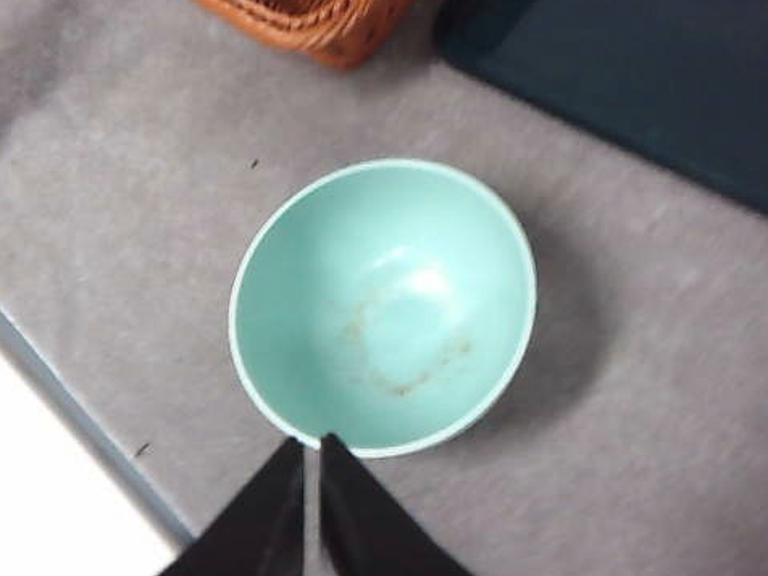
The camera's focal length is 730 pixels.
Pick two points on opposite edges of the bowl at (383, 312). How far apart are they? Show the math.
Actual size ~ 12.1 cm
Edge pixels: (229, 307), (534, 307)
Size in pixels = 534 - 229 = 305 px
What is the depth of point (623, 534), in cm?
26.7
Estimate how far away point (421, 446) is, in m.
0.26
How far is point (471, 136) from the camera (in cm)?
35.2
